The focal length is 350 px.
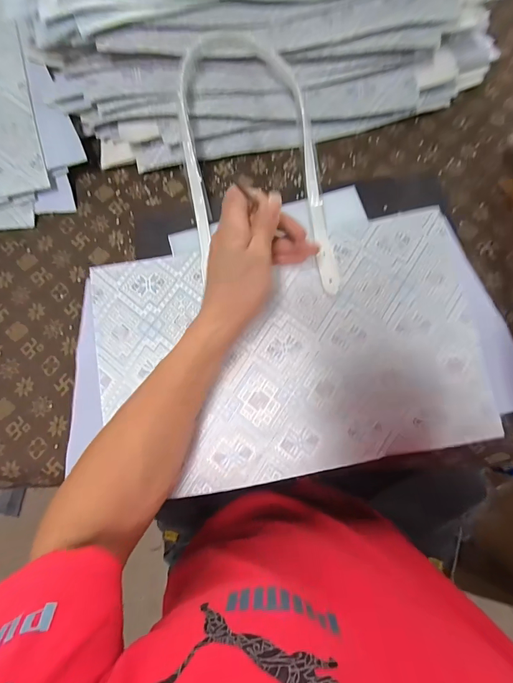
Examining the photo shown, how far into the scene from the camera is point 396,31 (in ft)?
1.341

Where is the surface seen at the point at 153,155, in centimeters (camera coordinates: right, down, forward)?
(-13.5, -24.3, 45.5)

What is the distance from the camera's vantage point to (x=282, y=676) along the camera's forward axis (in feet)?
0.577

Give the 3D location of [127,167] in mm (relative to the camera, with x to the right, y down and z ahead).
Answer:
(-175, -237, 473)

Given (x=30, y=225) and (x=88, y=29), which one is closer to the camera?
(x=88, y=29)

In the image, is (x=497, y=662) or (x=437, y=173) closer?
(x=497, y=662)

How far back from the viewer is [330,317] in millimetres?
393

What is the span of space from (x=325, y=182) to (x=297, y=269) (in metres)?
0.147

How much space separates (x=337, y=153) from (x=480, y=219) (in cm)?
20.3

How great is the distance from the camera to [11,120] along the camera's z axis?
0.438m

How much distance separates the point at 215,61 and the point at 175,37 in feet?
0.166

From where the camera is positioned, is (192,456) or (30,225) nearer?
(192,456)

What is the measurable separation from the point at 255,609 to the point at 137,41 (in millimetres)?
564

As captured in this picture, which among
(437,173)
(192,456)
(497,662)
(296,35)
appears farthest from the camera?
(437,173)

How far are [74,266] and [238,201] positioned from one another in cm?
25.6

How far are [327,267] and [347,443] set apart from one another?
0.652 ft

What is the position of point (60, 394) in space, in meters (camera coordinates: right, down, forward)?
(-0.229, 0.062, 0.408)

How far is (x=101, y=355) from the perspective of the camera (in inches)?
15.58

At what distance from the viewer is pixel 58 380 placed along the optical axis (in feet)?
1.353

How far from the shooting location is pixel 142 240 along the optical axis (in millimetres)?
450

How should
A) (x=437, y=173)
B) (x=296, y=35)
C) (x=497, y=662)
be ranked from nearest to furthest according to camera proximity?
(x=497, y=662)
(x=296, y=35)
(x=437, y=173)

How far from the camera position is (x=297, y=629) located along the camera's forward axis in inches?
8.10

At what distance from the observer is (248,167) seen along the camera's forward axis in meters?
0.471
